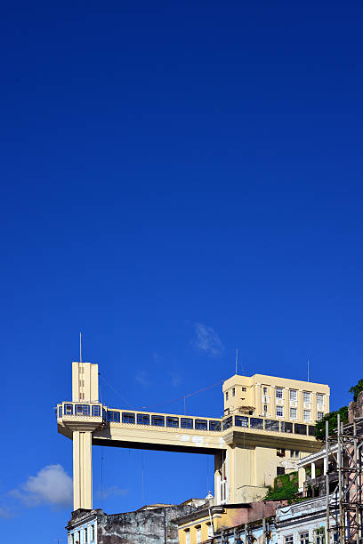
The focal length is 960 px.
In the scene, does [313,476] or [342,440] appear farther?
[313,476]

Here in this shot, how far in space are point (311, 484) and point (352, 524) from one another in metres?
14.2

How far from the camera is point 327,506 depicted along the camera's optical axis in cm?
6091

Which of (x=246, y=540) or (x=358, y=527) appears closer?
(x=358, y=527)

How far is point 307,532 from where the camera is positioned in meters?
64.6

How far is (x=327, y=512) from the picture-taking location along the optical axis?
60.9 meters

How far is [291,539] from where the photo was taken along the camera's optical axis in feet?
218

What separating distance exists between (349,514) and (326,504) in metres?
2.35

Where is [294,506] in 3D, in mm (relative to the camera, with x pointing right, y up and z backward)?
(7847, -16346, -66625)

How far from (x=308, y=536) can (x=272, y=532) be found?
16.6ft

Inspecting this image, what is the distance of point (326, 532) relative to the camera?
61.2m

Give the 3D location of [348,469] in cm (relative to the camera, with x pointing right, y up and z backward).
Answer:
(1071, -1271, -6134)

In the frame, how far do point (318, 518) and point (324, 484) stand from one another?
8738mm

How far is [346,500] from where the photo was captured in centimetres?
6166

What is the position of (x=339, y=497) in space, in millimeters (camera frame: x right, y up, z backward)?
(10133, -14471, -61312)

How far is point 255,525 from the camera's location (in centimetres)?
7194

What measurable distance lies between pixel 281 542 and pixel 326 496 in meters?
8.13

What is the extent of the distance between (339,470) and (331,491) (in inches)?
325

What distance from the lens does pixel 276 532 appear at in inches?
2694

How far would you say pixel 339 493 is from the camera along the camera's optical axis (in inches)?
2404
